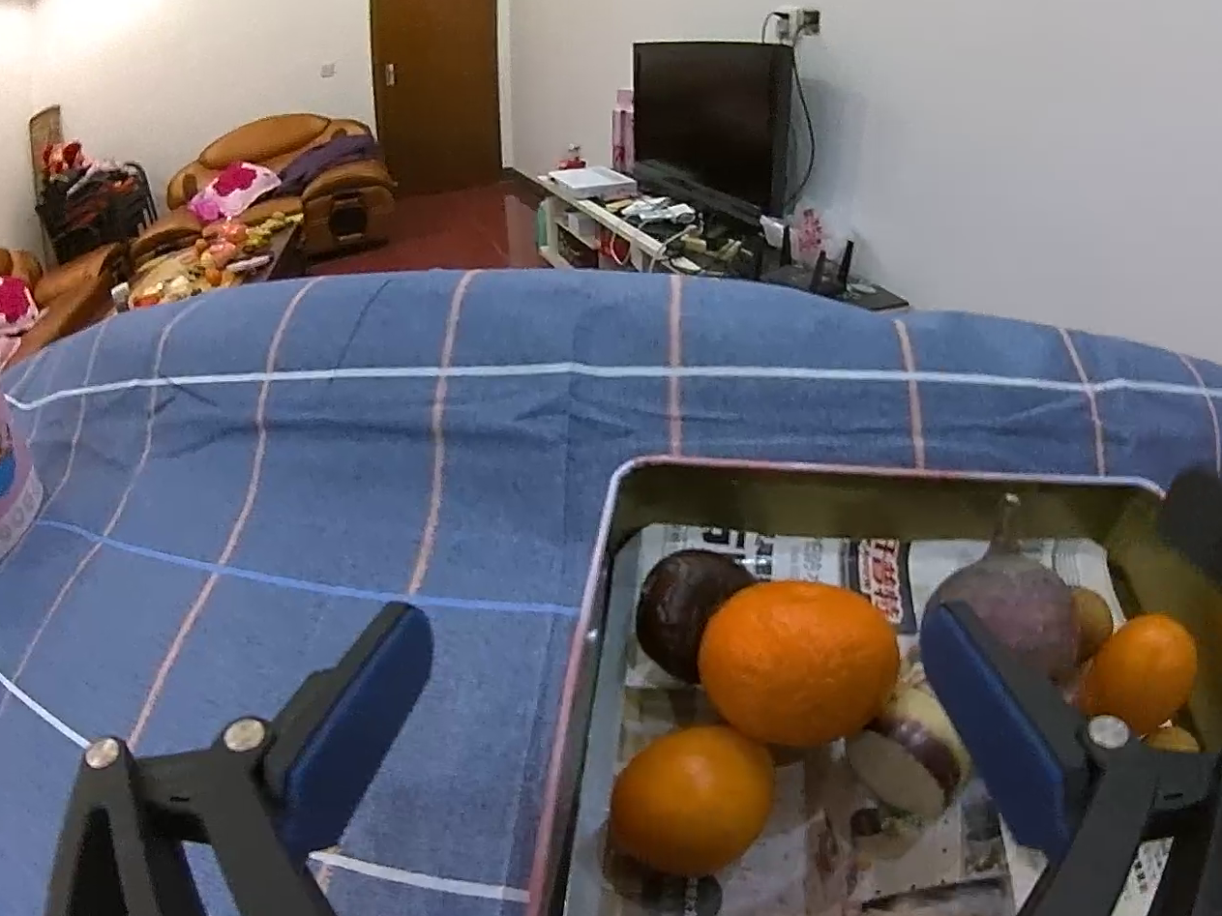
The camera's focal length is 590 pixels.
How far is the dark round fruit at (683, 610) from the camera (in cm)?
16.5
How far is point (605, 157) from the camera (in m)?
2.506
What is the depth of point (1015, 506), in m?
0.181
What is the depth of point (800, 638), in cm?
12.1
